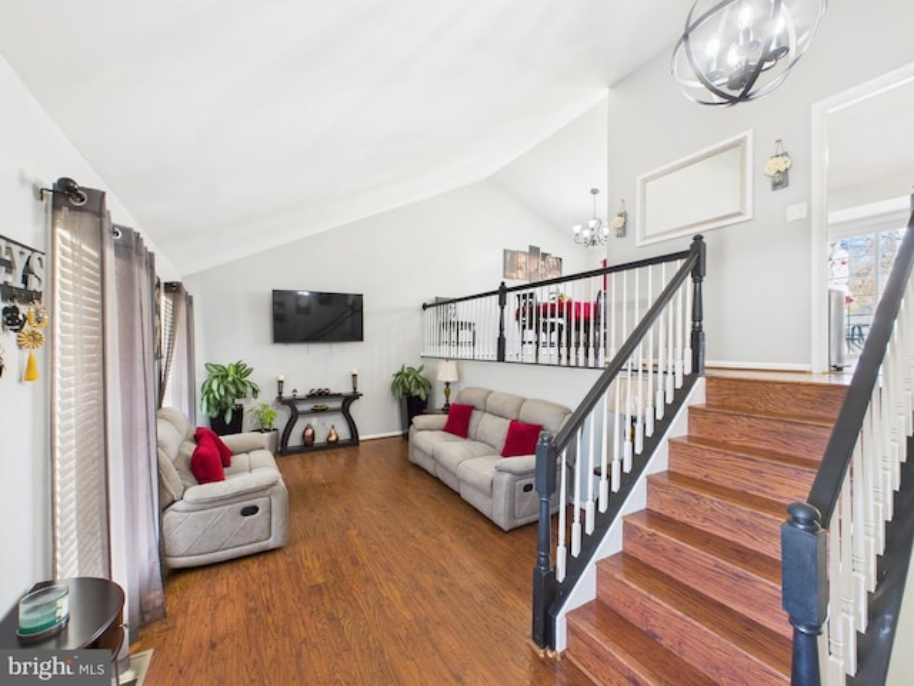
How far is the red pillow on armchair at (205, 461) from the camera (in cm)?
282.4
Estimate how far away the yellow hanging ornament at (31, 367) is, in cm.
143.2
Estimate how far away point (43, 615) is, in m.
1.238
